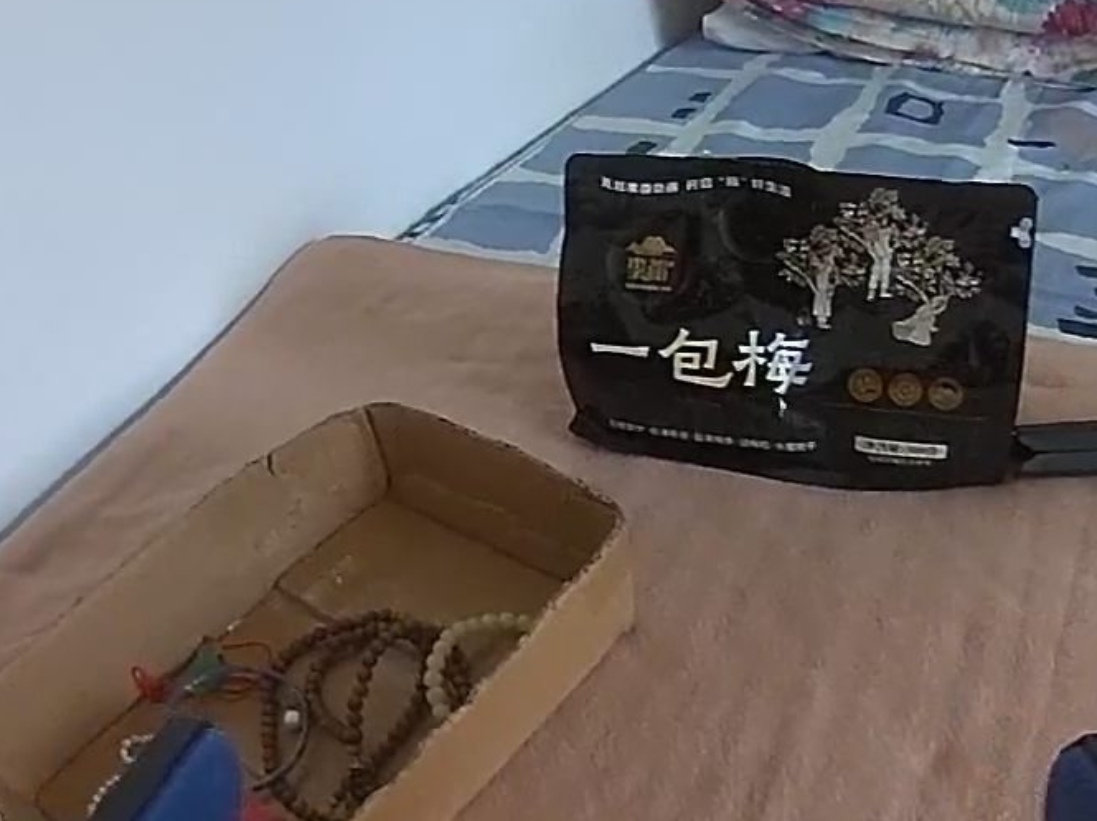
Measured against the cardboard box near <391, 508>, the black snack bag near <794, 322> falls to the right in the image.
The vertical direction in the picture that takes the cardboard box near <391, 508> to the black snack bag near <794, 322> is up.
